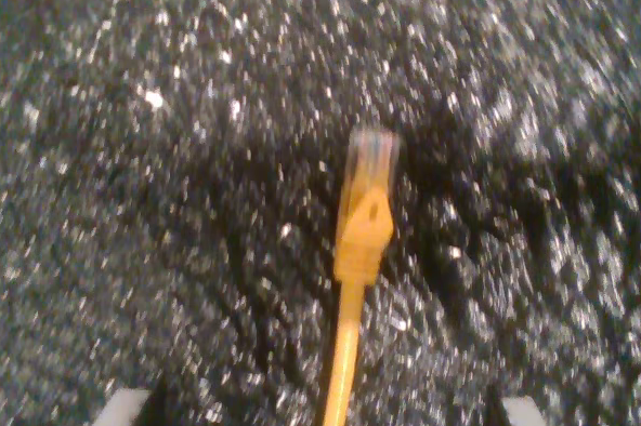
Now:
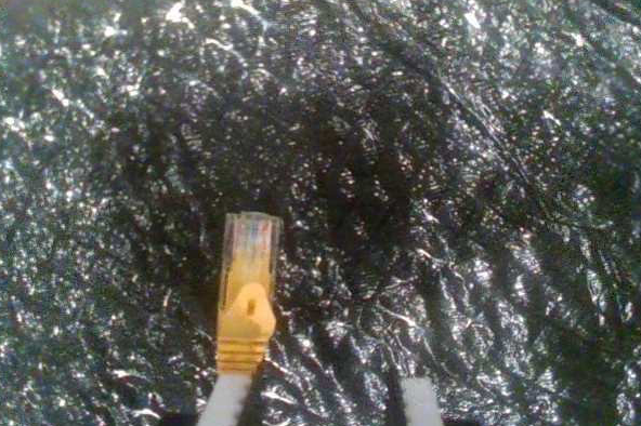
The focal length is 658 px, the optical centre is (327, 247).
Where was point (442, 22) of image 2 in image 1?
out of view
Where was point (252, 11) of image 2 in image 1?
out of view
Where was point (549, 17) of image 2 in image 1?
out of view
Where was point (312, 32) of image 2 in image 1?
out of view
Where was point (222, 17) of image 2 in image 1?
out of view
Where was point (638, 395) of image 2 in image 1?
out of view
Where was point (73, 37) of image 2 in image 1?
out of view
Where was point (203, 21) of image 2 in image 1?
out of view
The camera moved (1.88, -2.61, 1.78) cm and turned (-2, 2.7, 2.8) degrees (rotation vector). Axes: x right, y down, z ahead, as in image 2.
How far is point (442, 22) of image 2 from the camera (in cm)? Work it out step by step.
Same point in image 1: out of view, so can't triangulate
Estimated depth ≈ 14.4 cm
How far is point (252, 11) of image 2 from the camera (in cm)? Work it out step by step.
Same point in image 1: out of view, so can't triangulate
Estimated depth ≈ 13.9 cm
